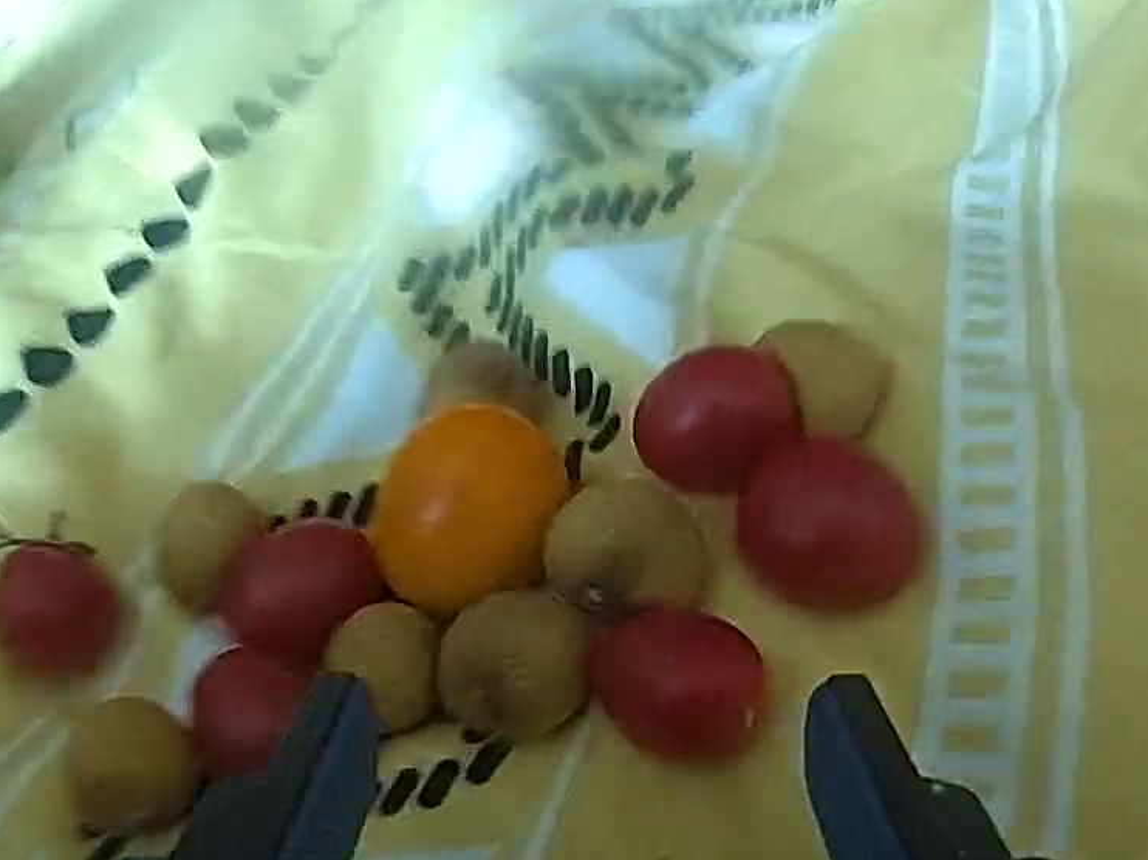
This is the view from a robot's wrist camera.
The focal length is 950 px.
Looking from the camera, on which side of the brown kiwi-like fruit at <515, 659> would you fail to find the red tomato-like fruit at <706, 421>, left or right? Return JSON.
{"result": "left"}
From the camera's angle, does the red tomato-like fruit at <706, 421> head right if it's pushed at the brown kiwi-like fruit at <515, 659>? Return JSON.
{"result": "no"}
